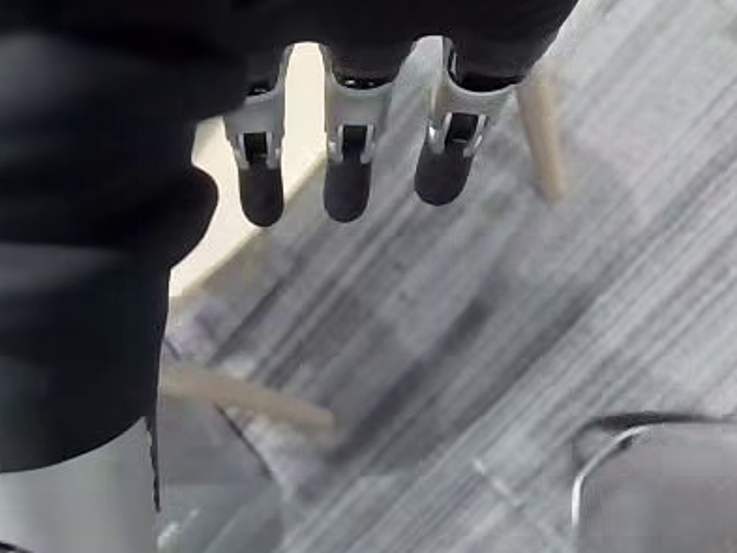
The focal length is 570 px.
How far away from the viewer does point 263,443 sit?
0.675 metres

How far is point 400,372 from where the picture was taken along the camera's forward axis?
642 mm

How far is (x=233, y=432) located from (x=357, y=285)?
234 millimetres

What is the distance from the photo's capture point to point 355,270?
698 mm

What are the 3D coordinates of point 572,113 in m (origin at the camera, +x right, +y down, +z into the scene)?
(0.209, -0.167, 0.661)

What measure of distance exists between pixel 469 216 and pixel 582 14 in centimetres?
24.3

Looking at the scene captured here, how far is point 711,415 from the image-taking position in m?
0.535

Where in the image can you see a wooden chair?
(248, 403)

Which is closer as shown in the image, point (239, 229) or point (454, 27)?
point (454, 27)

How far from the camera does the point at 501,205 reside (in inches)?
25.91

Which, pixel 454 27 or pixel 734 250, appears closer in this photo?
pixel 454 27

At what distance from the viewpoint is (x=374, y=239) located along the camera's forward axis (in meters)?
0.702

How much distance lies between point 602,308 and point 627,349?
4.5cm

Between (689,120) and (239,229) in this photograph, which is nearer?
(239,229)

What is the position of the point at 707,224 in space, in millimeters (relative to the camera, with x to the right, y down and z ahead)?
(308, -44, 584)

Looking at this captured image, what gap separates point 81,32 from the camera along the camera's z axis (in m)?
0.041

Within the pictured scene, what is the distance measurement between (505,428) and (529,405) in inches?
1.29

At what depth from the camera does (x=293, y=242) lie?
0.743 meters
